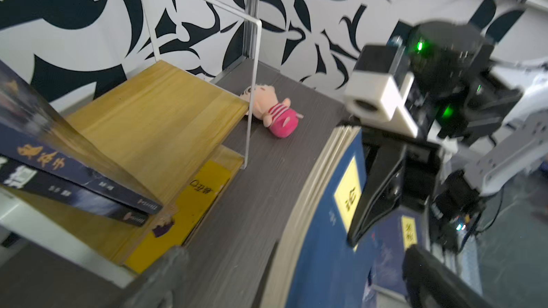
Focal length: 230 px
[request] Want to know: the green lamp near <419, 45> or the shelved books near <36, 158>, nearer the gripper tips?
[reply] shelved books
